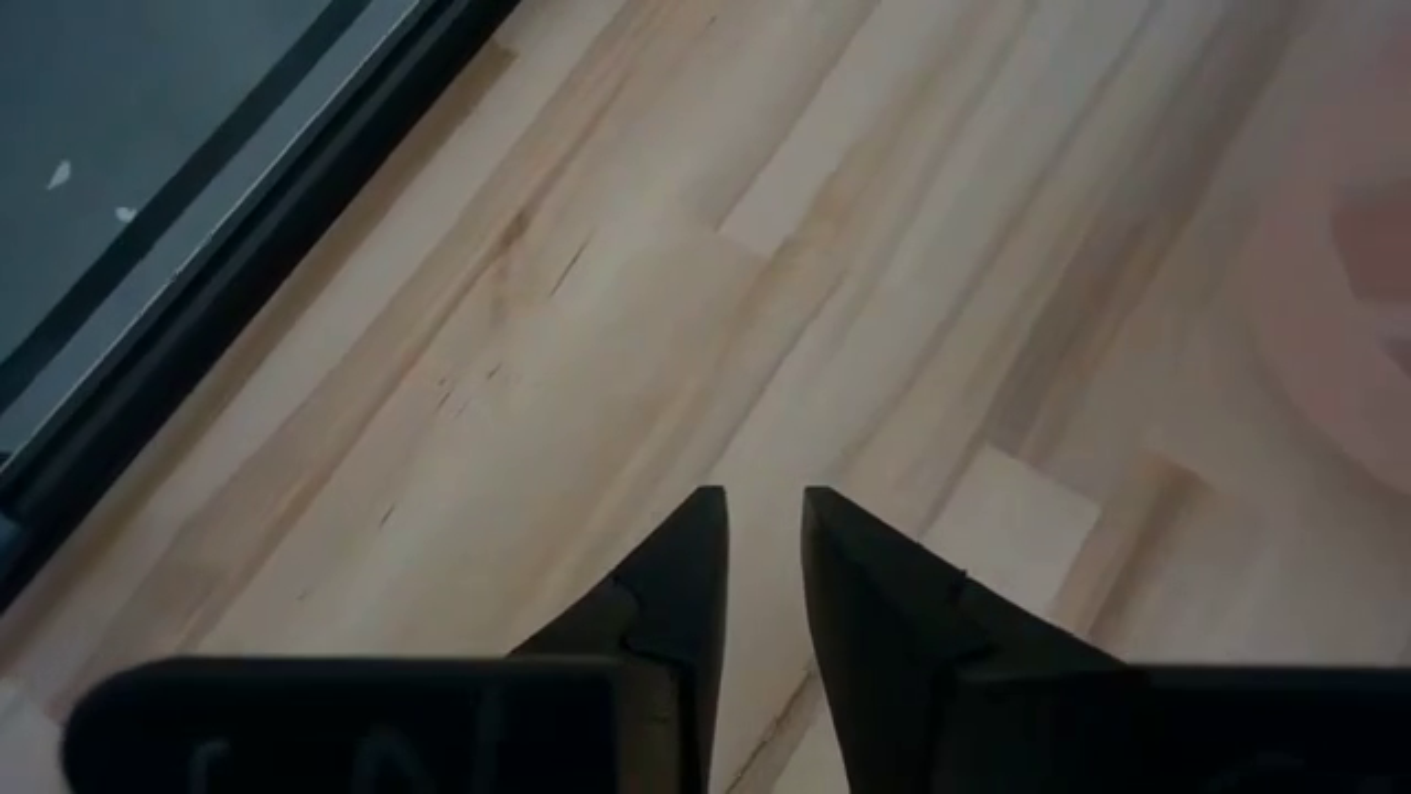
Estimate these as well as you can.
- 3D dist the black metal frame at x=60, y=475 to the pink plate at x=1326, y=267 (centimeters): 43.7
